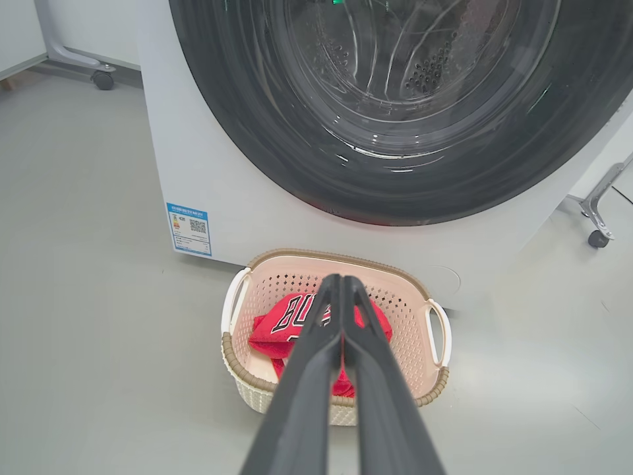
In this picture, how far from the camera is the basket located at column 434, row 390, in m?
0.371 m

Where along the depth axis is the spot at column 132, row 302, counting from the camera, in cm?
55.2 cm

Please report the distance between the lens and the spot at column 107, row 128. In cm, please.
89.2 cm

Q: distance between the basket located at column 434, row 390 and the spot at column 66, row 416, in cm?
45.7 cm

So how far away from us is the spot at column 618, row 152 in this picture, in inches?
34.0 in

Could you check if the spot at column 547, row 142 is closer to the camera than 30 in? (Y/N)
Y

